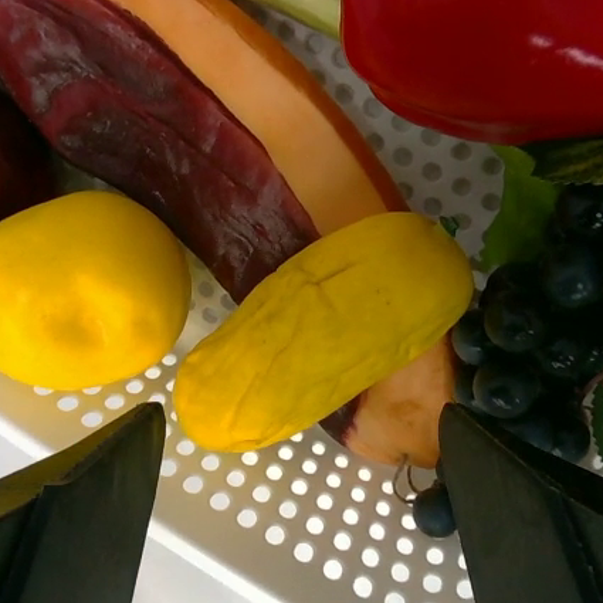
### Would a small pan to the left move the yellow fruit at pixel [75, 297] closer to the edge of the picture?
No.

### Once the photo is flipped left to right, which side of the frame holds the yellow fruit at pixel [75, 297], right or left?
Right.

### If the red pepper at pixel [491, 70] were nudged toward the picture's centre line, which way would it travel, left or right?
Left.

